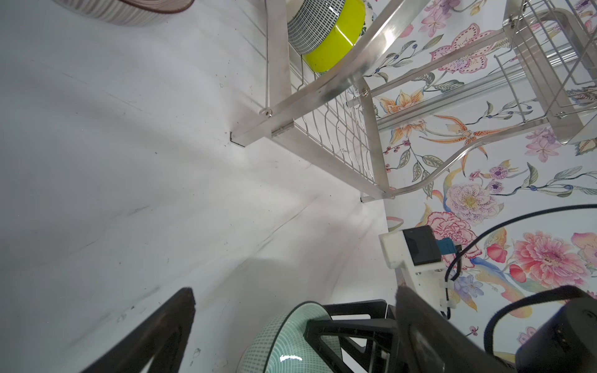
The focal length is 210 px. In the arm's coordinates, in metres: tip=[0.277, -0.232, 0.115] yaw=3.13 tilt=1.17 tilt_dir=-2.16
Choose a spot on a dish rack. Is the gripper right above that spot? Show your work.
Dish rack: pixel (322, 94)
Where the gripper would land: (178, 295)
Gap right in the picture: about 0.031 m
Gap up in the picture: about 0.137 m
Picture right, in the arm's axes = (cos(yaw), sin(yaw)) = (cos(3.13), sin(3.13)) = (-1.000, 0.012)
Picture up, in the arm's axes = (-sin(yaw), cos(yaw)) = (-0.012, -1.000)
Move = gap right * picture right + gap up * picture up = 0.031 * (-1.000, 0.012) + 0.137 * (-0.012, -1.000) = (-0.033, -0.137) m
Goal = tip + move = (0.277, -0.232) + (-0.033, -0.137) = (0.244, -0.369) m
Length of the move = sqrt((-0.033)^2 + (-0.137)^2) = 0.141 m
Lined up (within 0.02 m)? 0.141 >= 0.02, so no
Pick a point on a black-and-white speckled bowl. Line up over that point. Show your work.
Black-and-white speckled bowl: pixel (310, 22)
Where the gripper would land: (178, 295)
Gap right in the picture: about 0.060 m
Gap up in the picture: about 0.286 m
Picture right, in the arm's axes = (cos(yaw), sin(yaw)) = (cos(3.13), sin(3.13)) = (-1.000, 0.012)
Picture up, in the arm's axes = (-sin(yaw), cos(yaw)) = (-0.012, -1.000)
Move = gap right * picture right + gap up * picture up = 0.060 * (-1.000, 0.012) + 0.286 * (-0.012, -1.000) = (-0.063, -0.285) m
Goal = tip + move = (0.277, -0.232) + (-0.063, -0.285) = (0.214, -0.517) m
Length of the move = sqrt((-0.063)^2 + (-0.285)^2) = 0.292 m
Already lined up (within 0.02 m)? 0.292 >= 0.02, so no
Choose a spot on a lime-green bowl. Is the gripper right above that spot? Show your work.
Lime-green bowl: pixel (333, 42)
Where the gripper would land: (178, 295)
Gap right in the picture: about 0.103 m
Gap up in the picture: about 0.290 m
Picture right, in the arm's axes = (cos(yaw), sin(yaw)) = (cos(3.13), sin(3.13)) = (-1.000, 0.012)
Picture up, in the arm's axes = (-sin(yaw), cos(yaw)) = (-0.012, -1.000)
Move = gap right * picture right + gap up * picture up = 0.103 * (-1.000, 0.012) + 0.290 * (-0.012, -1.000) = (-0.106, -0.289) m
Goal = tip + move = (0.277, -0.232) + (-0.106, -0.289) = (0.171, -0.521) m
Length of the move = sqrt((-0.106)^2 + (-0.289)^2) = 0.308 m
Lined up (within 0.02 m)? 0.308 >= 0.02, so no
